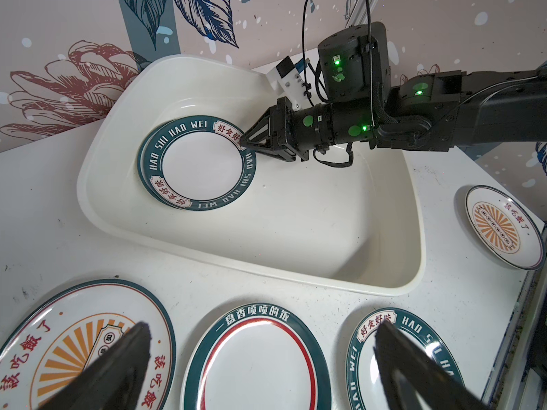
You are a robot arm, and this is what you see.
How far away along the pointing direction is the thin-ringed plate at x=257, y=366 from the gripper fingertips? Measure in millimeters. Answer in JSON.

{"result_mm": 112}

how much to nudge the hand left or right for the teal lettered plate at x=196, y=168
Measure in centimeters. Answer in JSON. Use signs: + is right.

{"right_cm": -10.8}

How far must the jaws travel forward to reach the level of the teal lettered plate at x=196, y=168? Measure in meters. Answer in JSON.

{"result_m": 0.317}

